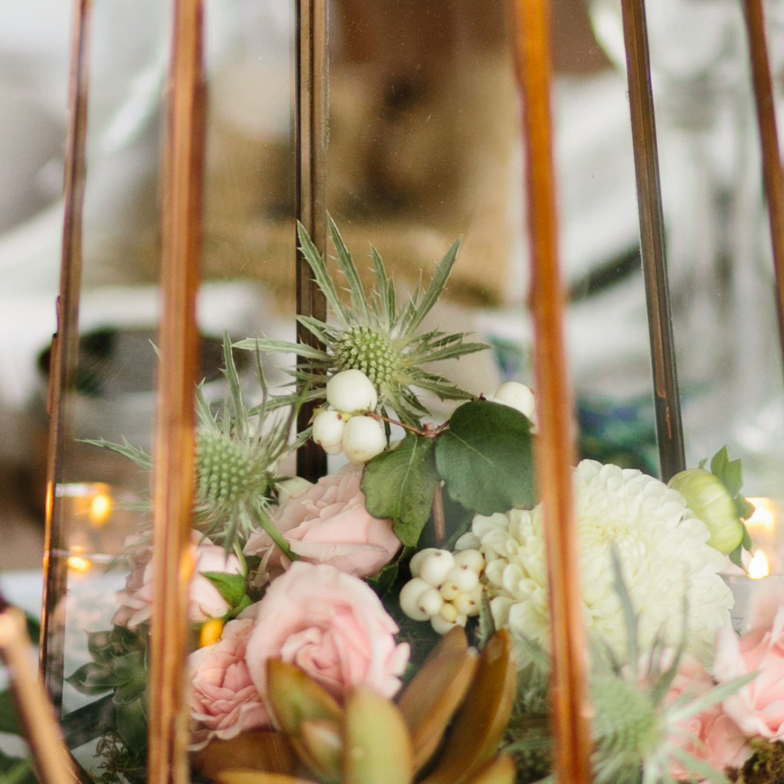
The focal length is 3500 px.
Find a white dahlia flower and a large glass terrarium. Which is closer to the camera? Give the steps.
White dahlia flower: pixel (605, 546), depth ≈ 85.8 cm
Large glass terrarium: pixel (429, 325), depth ≈ 95.8 cm
Comparison: 85.8 < 95.8
Closer to the camera: white dahlia flower
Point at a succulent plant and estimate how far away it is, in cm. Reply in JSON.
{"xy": [372, 779], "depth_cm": 83.1}
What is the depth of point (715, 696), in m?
0.854
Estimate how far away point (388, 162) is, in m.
0.958
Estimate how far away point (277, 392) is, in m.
0.950
